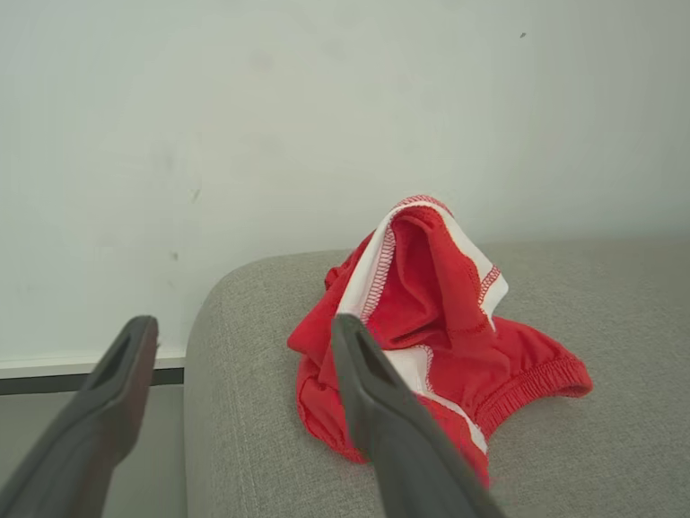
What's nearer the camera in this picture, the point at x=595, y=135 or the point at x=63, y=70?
the point at x=63, y=70
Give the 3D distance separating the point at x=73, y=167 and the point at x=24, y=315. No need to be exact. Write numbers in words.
twenty-four centimetres
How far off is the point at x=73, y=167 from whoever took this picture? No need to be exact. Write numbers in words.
forty-six centimetres
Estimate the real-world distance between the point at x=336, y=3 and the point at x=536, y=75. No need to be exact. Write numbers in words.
twenty-five centimetres
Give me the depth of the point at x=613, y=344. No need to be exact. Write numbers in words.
thirty-seven centimetres
